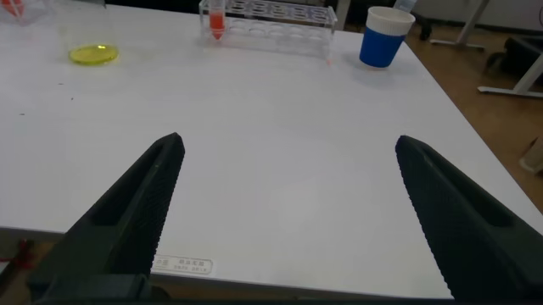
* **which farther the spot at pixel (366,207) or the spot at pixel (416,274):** the spot at pixel (366,207)
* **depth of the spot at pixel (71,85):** 15 inches
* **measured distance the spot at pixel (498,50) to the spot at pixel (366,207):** 135 inches
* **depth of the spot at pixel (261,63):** 19 inches
